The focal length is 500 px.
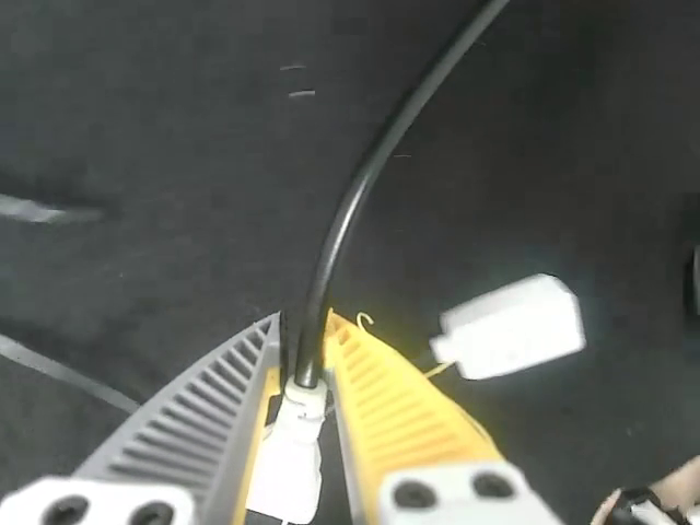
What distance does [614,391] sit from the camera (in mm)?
232

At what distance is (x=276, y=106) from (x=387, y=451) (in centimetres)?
13.5

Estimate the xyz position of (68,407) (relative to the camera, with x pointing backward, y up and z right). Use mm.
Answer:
(-220, -67, -118)

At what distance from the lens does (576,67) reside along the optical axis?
0.602ft

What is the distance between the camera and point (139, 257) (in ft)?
0.66

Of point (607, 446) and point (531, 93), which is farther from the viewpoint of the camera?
point (607, 446)

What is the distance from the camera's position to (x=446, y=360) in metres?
0.22

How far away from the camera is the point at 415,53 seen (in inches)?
7.06

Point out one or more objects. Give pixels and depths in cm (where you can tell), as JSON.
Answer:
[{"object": "white plug", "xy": [288, 453]}, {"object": "black cable", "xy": [350, 208]}, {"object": "white outlet socket", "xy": [513, 326], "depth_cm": 21.4}]

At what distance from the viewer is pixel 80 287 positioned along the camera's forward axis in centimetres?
20.2

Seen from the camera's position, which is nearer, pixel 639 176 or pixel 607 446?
pixel 639 176

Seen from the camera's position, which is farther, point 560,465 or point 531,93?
point 560,465

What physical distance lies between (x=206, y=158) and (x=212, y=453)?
0.13 m

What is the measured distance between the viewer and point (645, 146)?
0.19 m

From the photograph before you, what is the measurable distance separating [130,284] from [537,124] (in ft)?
0.56

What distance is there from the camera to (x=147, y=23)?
0.565 feet

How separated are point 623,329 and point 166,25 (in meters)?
0.22

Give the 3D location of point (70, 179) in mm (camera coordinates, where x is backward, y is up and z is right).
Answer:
(-188, 28, -100)
